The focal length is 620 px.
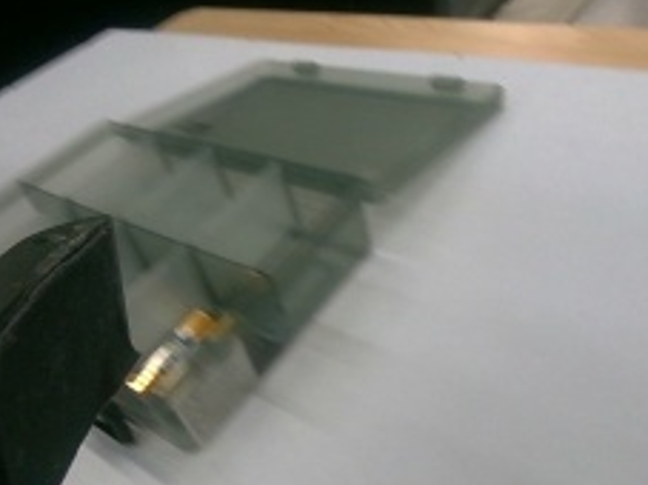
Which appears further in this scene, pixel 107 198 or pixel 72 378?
pixel 107 198

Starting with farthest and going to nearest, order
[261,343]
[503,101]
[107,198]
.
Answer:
[503,101], [107,198], [261,343]

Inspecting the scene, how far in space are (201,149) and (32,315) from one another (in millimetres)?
281

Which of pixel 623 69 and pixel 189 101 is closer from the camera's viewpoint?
pixel 623 69

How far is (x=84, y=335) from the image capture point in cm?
8.2

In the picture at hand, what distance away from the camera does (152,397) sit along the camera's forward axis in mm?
209

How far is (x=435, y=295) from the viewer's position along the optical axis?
0.269 meters

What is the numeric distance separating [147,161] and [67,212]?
0.188 feet

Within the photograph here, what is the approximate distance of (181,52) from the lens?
575 mm

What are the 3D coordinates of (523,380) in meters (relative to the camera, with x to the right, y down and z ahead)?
(0.074, 0.051, 0.225)

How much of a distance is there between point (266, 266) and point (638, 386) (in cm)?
16.9

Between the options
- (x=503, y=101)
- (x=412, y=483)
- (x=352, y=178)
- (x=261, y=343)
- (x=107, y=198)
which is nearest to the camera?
(x=412, y=483)

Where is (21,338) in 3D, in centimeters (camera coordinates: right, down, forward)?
(-3.3, 1.0, 6.9)

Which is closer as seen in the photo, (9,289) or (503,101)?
(9,289)

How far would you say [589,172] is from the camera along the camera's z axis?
0.307 meters

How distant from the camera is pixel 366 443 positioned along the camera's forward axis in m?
0.222

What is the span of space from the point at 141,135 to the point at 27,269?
0.314 m

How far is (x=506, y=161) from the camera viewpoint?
1.085 feet

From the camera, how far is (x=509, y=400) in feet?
0.722

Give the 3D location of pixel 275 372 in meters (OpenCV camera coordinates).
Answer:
(-0.020, 0.054, 0.257)

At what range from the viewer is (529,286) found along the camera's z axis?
0.259 metres

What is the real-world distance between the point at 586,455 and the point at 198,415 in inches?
5.32

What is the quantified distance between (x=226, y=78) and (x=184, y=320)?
0.282 meters
